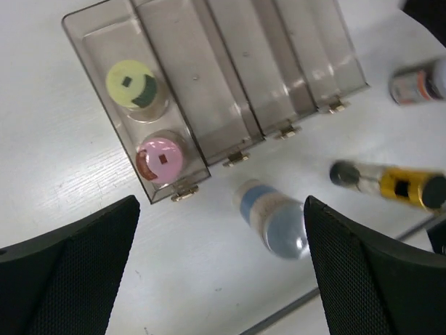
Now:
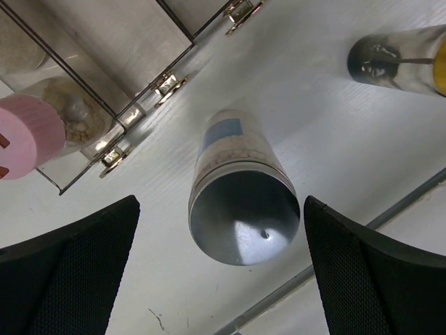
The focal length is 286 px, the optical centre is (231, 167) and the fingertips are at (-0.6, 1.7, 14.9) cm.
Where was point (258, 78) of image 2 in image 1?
[279, 166]
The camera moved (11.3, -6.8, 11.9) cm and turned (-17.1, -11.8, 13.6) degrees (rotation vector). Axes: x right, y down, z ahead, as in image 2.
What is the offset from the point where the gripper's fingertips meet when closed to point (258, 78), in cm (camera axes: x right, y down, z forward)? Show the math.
Match in image 1: (279, 166)
Lens distortion: small
Without the rotation = (279, 166) rotated by (17.1, 11.8, -13.6) degrees = (334, 55)
Disparity in x = 334 - 258 = 76 px
Pixels from centre = 334 - 231 = 103 px
Depth = (focal length * move right - pixels from centre * move ahead) / disparity = (286 * 11.3 - 103 * 11.9) / 76 = (3231.8 - 1225.7) / 76 = 2006.1 / 76 = 26.4 cm
Right of the camera = (x - centre x) * depth / focal length = (258 - 231) * 26.4 / 286 = 2.5 cm
Down from the camera = (y - centre y) * depth / focal length = (78 - 167) * 26.4 / 286 = -8.2 cm
From the fingertips = (right, down, depth) - fingertips = (2.5, -8.2, 26.4) - (-0.6, 1.7, 14.9) = (3.1, -9.9, 11.5) cm
Is that point where the fingertips would close? no
